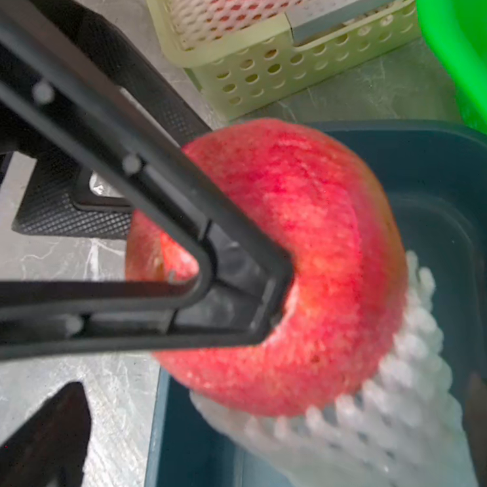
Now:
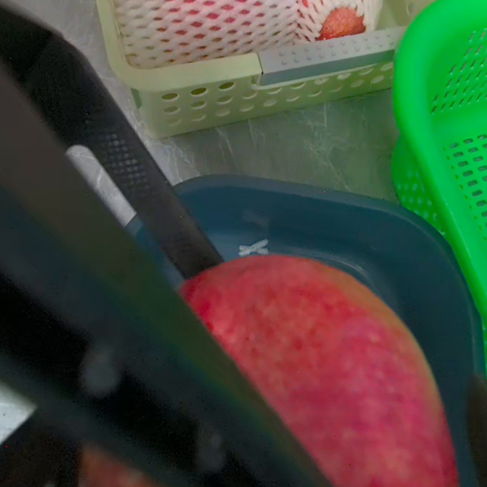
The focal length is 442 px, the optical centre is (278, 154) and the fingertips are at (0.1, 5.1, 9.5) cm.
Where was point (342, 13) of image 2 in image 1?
out of view
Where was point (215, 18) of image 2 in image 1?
out of view
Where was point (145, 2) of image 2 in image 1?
[192, 1]
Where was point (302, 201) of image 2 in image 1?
[350, 138]
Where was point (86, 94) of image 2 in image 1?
[113, 45]
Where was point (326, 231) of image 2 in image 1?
[387, 169]
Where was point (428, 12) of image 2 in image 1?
out of view
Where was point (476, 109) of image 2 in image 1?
out of view
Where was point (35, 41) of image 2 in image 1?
[75, 14]
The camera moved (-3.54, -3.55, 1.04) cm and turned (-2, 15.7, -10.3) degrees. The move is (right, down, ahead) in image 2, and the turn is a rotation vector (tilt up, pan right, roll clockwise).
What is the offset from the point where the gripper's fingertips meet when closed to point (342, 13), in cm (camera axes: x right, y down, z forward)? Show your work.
Match in image 1: out of view, so can't triangulate
Depth ≈ 24.9 cm
Right of the camera ≈ 3.6 cm
Down from the camera ≈ -7.4 cm
Offset = (right, down, depth) − fingertips = (3.6, -7.4, 24.9) − (0.1, 5.1, 9.5) = (3.5, -12.5, 15.4) cm
Between the fingers? no
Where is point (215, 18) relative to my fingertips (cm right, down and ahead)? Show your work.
Match in image 1: out of view, so can't triangulate
Depth ≈ 23.6 cm
Right of the camera ≈ -3.3 cm
Down from the camera ≈ -6.7 cm
Offset = (right, down, depth) − fingertips = (-3.3, -6.7, 23.6) − (0.1, 5.1, 9.5) = (-3.4, -11.8, 14.1) cm
Between the fingers? no
